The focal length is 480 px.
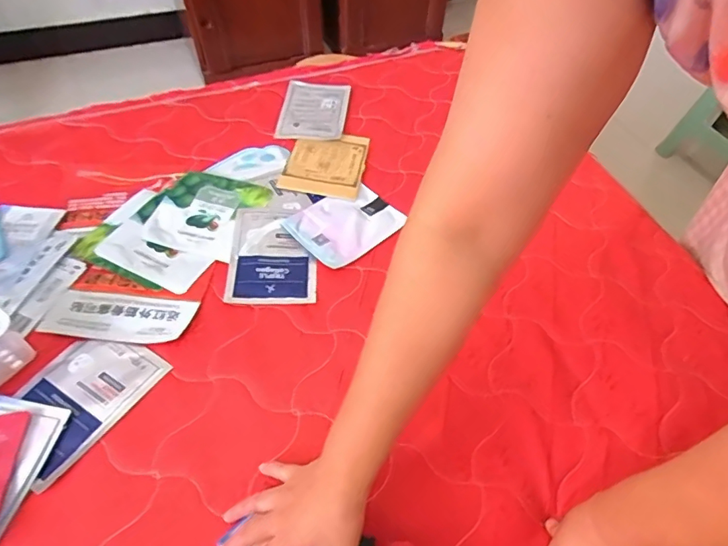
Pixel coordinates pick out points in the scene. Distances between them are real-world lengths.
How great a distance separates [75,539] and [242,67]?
1385 mm

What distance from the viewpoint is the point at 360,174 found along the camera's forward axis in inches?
30.95

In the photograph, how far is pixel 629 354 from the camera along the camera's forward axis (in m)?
0.597

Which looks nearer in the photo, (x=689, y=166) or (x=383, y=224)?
(x=383, y=224)

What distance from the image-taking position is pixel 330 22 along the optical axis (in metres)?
1.458

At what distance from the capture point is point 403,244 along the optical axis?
367 millimetres

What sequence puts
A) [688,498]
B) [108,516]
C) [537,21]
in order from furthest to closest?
[108,516]
[688,498]
[537,21]

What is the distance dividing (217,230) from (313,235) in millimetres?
136

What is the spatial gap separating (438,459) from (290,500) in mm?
176

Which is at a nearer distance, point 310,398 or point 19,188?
point 310,398

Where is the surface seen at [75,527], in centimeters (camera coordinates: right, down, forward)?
(-27.6, 24.6, 48.9)

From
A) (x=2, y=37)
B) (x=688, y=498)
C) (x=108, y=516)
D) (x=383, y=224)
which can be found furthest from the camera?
(x=2, y=37)

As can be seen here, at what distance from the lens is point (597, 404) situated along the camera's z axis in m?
0.572

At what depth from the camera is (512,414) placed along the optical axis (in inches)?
22.56

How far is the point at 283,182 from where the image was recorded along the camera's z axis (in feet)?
2.493

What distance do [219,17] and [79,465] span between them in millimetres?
1214

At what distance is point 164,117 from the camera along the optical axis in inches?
33.72

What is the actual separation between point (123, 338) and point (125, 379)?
2.25 inches

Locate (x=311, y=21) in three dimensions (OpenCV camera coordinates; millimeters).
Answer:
(-151, -737, 1424)

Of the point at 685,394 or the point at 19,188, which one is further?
the point at 19,188

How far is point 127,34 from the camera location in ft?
5.250

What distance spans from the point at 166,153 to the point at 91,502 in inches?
20.85

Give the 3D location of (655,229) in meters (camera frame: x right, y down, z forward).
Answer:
(0.479, -0.071, 0.748)
